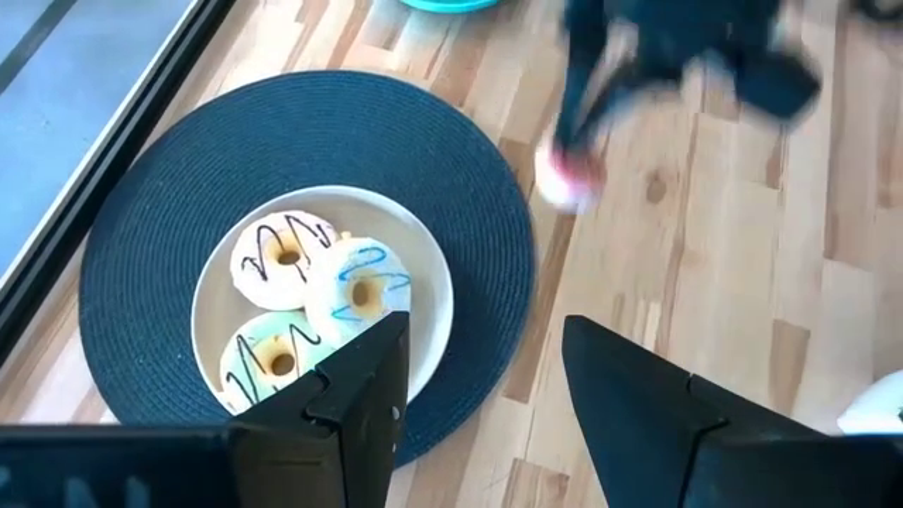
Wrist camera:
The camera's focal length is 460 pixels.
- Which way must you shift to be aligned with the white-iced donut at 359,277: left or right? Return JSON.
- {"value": "left"}
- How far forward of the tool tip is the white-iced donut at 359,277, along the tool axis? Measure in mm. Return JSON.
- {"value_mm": 218}
